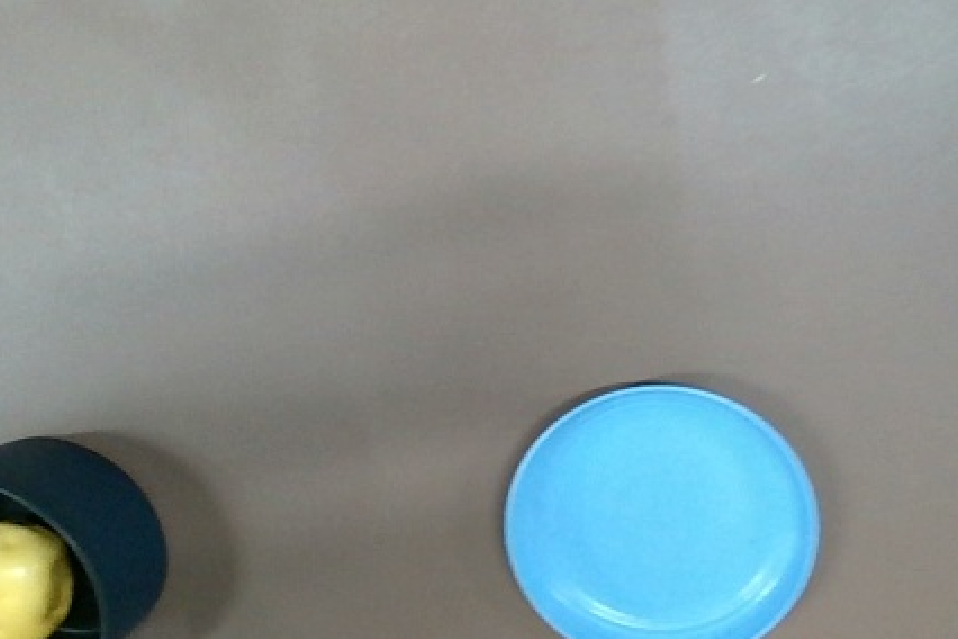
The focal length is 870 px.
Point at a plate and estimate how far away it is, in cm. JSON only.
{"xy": [662, 514], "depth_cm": 57.4}
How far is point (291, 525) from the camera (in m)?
0.610
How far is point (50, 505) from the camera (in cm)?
52.2
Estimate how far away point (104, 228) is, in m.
0.563
